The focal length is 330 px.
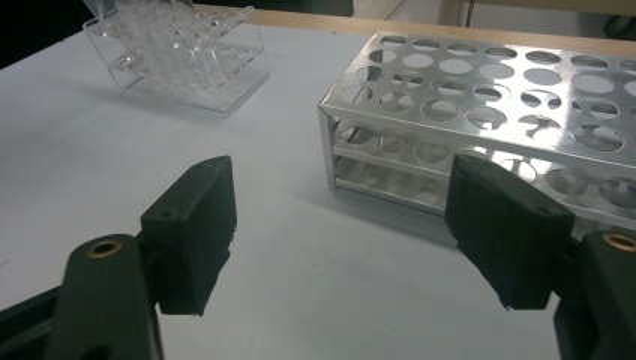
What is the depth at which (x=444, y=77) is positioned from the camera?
0.628 ft

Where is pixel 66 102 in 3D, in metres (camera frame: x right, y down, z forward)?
(-0.284, -0.087, 0.366)

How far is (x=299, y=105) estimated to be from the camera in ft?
1.04

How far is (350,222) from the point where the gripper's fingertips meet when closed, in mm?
109

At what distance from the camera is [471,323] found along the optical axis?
16.7cm

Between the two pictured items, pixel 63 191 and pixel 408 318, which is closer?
pixel 408 318

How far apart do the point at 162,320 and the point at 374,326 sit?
11.8 cm

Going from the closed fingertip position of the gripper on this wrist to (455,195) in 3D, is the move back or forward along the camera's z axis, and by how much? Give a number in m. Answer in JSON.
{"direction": "back", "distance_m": 0.018}

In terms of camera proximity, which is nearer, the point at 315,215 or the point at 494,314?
the point at 494,314

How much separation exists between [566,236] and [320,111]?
142mm

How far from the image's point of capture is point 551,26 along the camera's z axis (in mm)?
1835

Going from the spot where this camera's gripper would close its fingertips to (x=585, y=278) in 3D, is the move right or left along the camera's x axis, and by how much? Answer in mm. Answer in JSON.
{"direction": "right", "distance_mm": 42}

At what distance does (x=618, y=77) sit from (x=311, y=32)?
0.34 m

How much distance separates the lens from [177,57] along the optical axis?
292mm

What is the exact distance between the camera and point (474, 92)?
182 millimetres

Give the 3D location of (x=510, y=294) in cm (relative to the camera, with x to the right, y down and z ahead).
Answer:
(4.5, 2.7, 7.5)

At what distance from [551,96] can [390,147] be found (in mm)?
86

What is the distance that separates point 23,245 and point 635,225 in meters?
0.37

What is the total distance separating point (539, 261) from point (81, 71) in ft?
1.70

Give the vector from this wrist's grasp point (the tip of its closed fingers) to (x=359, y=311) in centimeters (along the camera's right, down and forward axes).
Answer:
(1.4, 6.5, 6.5)

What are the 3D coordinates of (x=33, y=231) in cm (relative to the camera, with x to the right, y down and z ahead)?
(-20.9, 3.8, 23.8)

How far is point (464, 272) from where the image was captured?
0.19 meters

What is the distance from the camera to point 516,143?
15.0 centimetres

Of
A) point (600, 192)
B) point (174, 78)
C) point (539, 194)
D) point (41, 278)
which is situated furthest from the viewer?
point (174, 78)

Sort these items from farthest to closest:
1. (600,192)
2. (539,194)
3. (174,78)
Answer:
(174,78) > (600,192) > (539,194)

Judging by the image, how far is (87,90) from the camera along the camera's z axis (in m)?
0.38

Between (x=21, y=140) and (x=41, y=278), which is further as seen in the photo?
(x=21, y=140)
